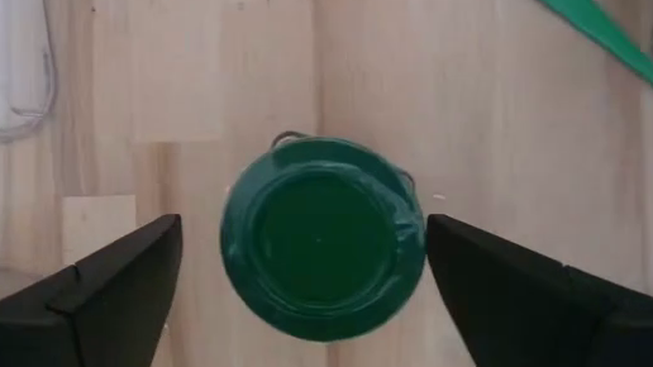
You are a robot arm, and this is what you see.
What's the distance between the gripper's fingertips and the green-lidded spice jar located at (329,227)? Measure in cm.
2.1
